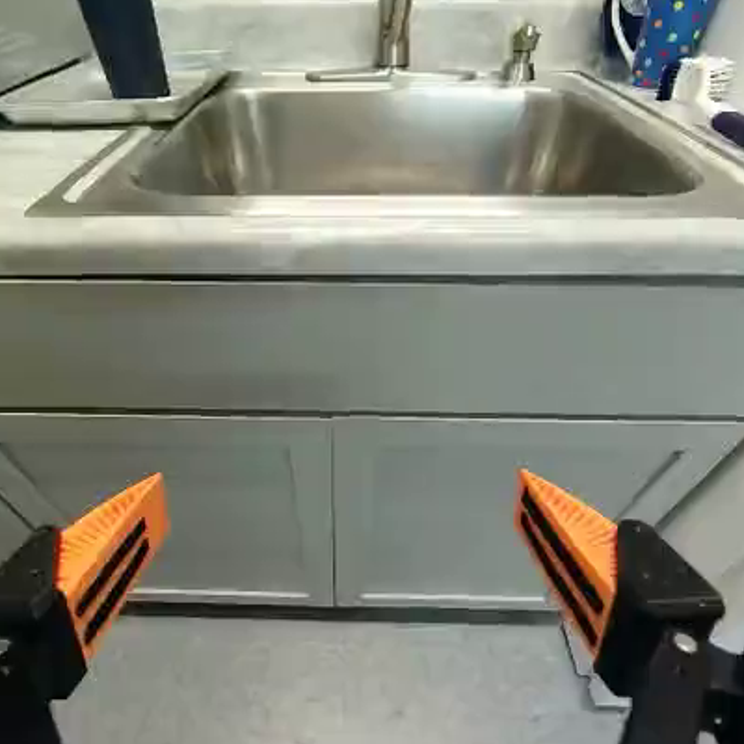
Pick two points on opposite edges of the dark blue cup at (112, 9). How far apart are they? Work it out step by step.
True size ≈ 7.4 cm
Edge pixels: (83, 15), (151, 2)
Apparent size = √((151 − 83)² + (15 − 2)²) = 69 px
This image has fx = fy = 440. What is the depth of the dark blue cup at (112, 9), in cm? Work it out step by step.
Distance = focal length × true size / apparent size = 440 × 7.4 / 69 = 47.2 cm
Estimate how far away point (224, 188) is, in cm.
66.9
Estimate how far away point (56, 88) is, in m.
0.589
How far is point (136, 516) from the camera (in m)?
0.156
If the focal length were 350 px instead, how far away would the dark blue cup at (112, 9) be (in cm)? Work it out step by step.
Distance = focal length × true size / apparent size = 350 × 7.4 / 69 = 37.5 cm
